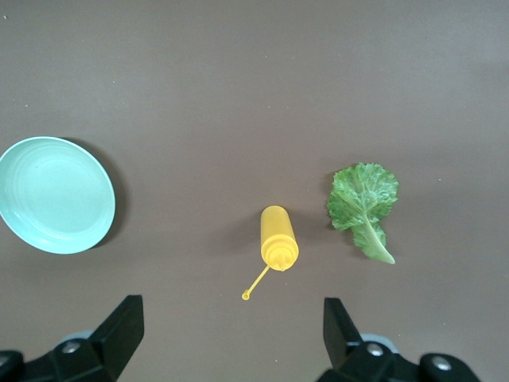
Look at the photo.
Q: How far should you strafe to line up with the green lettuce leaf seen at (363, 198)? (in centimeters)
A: 18.5 centimeters to the right
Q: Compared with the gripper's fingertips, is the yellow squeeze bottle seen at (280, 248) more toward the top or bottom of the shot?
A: top
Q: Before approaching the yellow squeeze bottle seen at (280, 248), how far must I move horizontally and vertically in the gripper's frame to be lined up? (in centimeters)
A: 4.2 centimeters to the right, then 3.5 centimeters down
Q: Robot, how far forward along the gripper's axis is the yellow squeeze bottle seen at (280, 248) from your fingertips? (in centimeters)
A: roughly 21.4 centimeters
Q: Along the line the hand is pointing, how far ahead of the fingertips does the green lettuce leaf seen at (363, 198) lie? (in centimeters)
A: roughly 33.2 centimeters
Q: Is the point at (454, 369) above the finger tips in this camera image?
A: no
